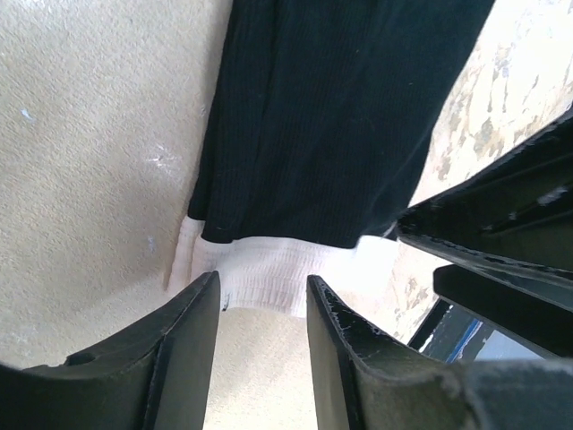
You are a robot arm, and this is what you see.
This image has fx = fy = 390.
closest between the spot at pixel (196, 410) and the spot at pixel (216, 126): spot at pixel (196, 410)
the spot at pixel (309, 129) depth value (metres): 0.16
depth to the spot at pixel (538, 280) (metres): 0.10
